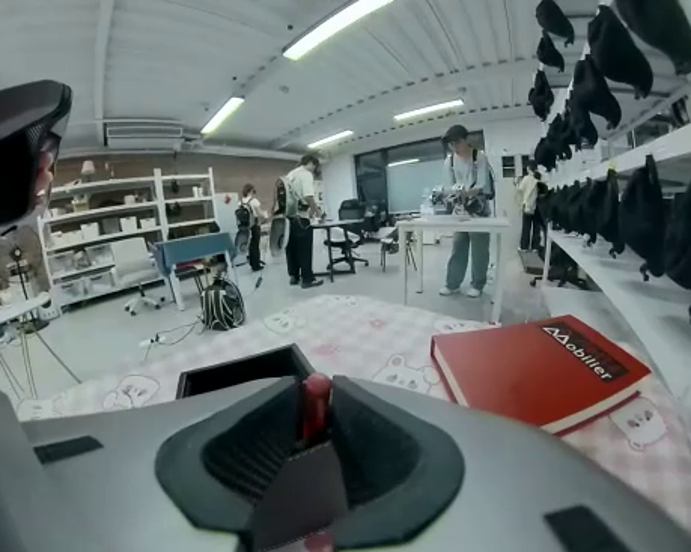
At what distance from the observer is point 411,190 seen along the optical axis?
200.87 inches

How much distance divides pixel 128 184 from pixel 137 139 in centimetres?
81.8

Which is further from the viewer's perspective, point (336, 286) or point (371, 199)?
point (371, 199)

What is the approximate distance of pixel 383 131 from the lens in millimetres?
4807

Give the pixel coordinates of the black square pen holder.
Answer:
(225, 370)

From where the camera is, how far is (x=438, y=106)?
3.088m

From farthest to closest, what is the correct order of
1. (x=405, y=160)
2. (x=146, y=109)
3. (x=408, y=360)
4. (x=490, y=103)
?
(x=405, y=160), (x=490, y=103), (x=146, y=109), (x=408, y=360)

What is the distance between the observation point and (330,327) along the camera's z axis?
457mm

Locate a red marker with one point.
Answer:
(313, 406)

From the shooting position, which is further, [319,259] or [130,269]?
[319,259]

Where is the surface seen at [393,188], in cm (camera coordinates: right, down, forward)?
(118.0, -206.7, 521.6)

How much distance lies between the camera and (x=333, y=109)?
3753 millimetres

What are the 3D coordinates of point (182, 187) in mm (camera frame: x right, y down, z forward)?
(-3099, -1721, 3523)

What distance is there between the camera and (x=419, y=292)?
2.431 metres

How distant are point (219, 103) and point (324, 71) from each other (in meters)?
1.741

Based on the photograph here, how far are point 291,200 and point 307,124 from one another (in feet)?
9.734

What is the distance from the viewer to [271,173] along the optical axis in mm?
4914

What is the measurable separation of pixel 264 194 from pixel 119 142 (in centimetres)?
313.6

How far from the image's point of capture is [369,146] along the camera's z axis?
16.241 ft
